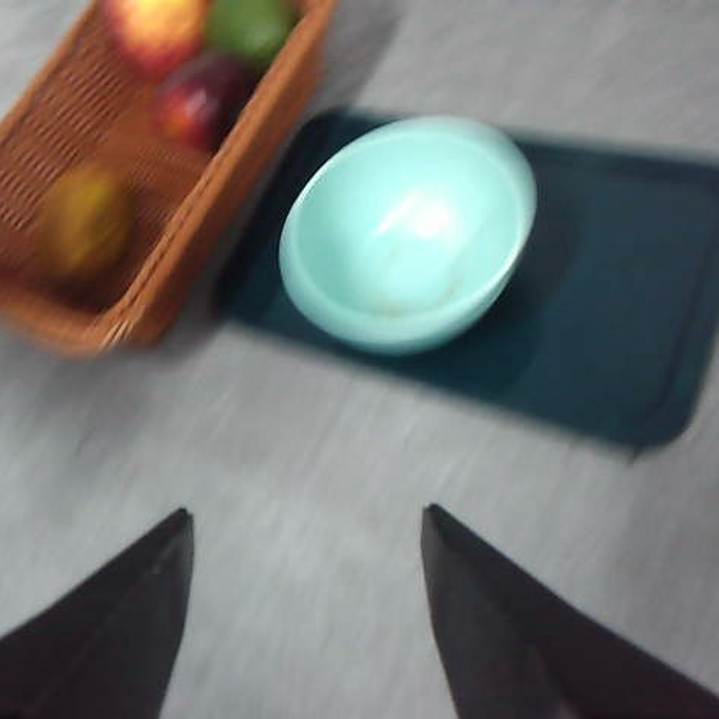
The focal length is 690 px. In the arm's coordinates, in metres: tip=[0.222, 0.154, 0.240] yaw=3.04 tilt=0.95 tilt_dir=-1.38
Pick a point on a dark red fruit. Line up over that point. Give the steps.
Dark red fruit: at (199, 99)
Going straight down, the gripper lands at: (486, 669)
Error right in the picture ≈ -0.121 m
Error up in the picture ≈ 0.313 m
Picture right, in the arm's axes = (cos(yaw), sin(yaw)) = (cos(3.04), sin(3.04)) = (-0.995, 0.101)
Picture up, in the arm's axes = (-sin(yaw), cos(yaw)) = (-0.101, -0.995)
Move = error right × picture right + error up × picture up = -0.121 × (-0.995, 0.101) + 0.313 × (-0.101, -0.995) = (0.089, -0.324) m
New position = tip + move = (0.222, 0.154) + (0.089, -0.324) = (0.311, -0.170) m
Length of the move = √(0.089² + (-0.324)²) = 0.336 m
Already lined up (within 0.02 m)? 0.336 ≥ 0.02, so no
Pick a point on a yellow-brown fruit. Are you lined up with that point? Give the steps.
Yellow-brown fruit: at (87, 219)
Going straight down, the gripper lands at: (486, 669)
Error right in the picture ≈ -0.204 m
Error up in the picture ≈ 0.260 m
Picture right, in the arm's axes = (cos(yaw), sin(yaw)) = (cos(3.04), sin(3.04)) = (-0.995, 0.101)
Picture up, in the arm's axes = (-sin(yaw), cos(yaw)) = (-0.101, -0.995)
Move = error right × picture right + error up × picture up = -0.204 × (-0.995, 0.101) + 0.260 × (-0.101, -0.995) = (0.177, -0.279) m
New position = tip + move = (0.222, 0.154) + (0.177, -0.279) = (0.399, -0.125) m
Length of the move = √(0.177² + (-0.279)²) = 0.330 m
Lined up (within 0.02 m)? 0.330 ≥ 0.02, so no
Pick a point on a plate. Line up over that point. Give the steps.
Plate: at (628, 290)
Going straight down, the gripper lands at: (486, 669)
Error right in the picture ≈ 0.092 m
Error up in the picture ≈ 0.171 m
Picture right, in the arm's axes = (cos(yaw), sin(yaw)) = (cos(3.04), sin(3.04)) = (-0.995, 0.101)
Picture up, in the arm's axes = (-sin(yaw), cos(yaw)) = (-0.101, -0.995)
Move = error right × picture right + error up × picture up = 0.092 × (-0.995, 0.101) + 0.171 × (-0.101, -0.995) = (-0.109, -0.161) m
New position = tip + move = (0.222, 0.154) + (-0.109, -0.161) = (0.113, -0.007) m
Length of the move = √((-0.109)² + (-0.161)²) = 0.194 m
Already lined up (within 0.02 m)? 0.194 ≥ 0.02, so no
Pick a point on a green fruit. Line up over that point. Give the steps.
Green fruit: at (249, 23)
Going straight down, the gripper lands at: (486, 669)
Error right in the picture ≈ -0.087 m
Error up in the picture ≈ 0.363 m
Picture right, in the arm's axes = (cos(yaw), sin(yaw)) = (cos(3.04), sin(3.04)) = (-0.995, 0.101)
Picture up, in the arm's axes = (-sin(yaw), cos(yaw)) = (-0.101, -0.995)
Move = error right × picture right + error up × picture up = -0.087 × (-0.995, 0.101) + 0.363 × (-0.101, -0.995) = (0.050, -0.370) m
New position = tip + move = (0.222, 0.154) + (0.050, -0.370) = (0.272, -0.216) m
Length of the move = √(0.050² + (-0.370)²) = 0.373 m
Already lined up (within 0.02 m)? 0.373 ≥ 0.02, so no
